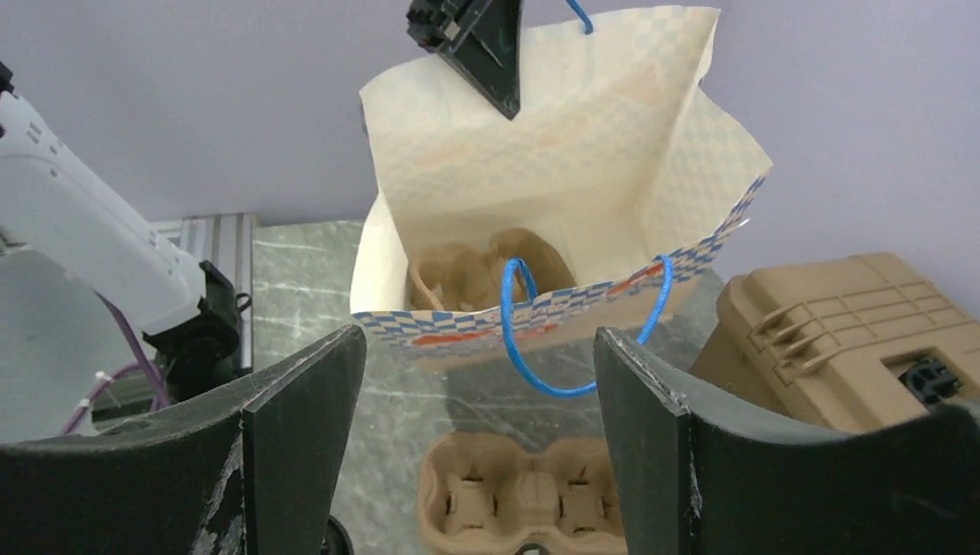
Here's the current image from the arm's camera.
Operator: Tool tip moves 2.8 centimeters along its heading. Still short of the brown cup carrier at pixel (x=512, y=502) afterwards?
Robot: yes
Operator: how much do we shift the wrist sideways to center the fingers on the checkered bag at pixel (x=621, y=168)
In centimeters, please. Positive means right.
Robot: +12.0
Operator: For alignment with the brown cup carrier at pixel (x=512, y=502), would you move the gripper left or right?
Robot: right
Operator: In gripper-forward terms, how far away is the checkered bag from the tips, in centimeters?
Robot: 30.2
